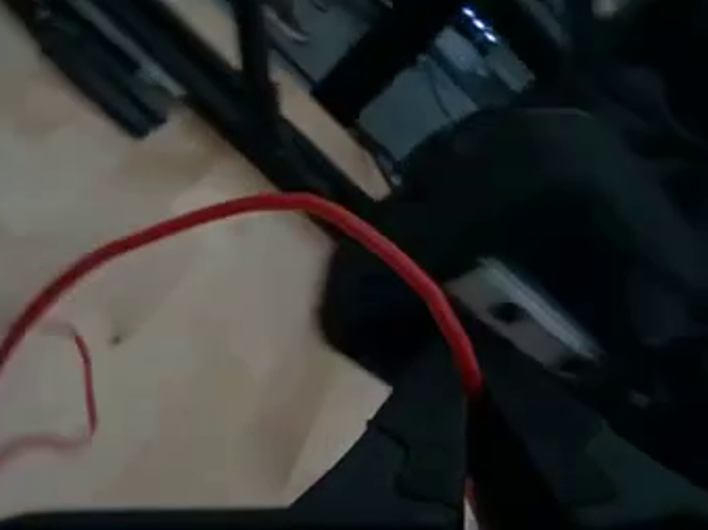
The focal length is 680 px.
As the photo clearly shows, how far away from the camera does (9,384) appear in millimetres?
342

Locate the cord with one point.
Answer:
[452, 330]

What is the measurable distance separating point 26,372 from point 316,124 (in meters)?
0.423

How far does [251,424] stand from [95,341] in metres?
0.107

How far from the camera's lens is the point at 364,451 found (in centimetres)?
6.7

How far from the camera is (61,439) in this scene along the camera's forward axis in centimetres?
34.4

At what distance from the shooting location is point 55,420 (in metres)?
0.347

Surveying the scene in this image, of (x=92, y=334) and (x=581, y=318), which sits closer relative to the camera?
(x=581, y=318)

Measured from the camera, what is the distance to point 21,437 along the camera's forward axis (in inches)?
13.06

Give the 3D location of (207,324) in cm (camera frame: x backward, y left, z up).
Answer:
(-45.3, 9.5, -3.9)

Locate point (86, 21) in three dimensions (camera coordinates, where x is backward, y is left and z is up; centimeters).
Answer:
(-53.0, 20.6, 18.8)

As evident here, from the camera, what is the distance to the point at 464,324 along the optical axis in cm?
10.8

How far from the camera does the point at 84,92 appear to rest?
1.653 feet

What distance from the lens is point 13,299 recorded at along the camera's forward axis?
370mm

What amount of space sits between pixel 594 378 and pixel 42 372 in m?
0.309

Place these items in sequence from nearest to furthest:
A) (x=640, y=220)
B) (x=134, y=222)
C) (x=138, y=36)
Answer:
(x=640, y=220)
(x=134, y=222)
(x=138, y=36)

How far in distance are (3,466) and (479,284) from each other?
0.289 meters

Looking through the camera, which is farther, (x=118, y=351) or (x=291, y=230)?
(x=291, y=230)
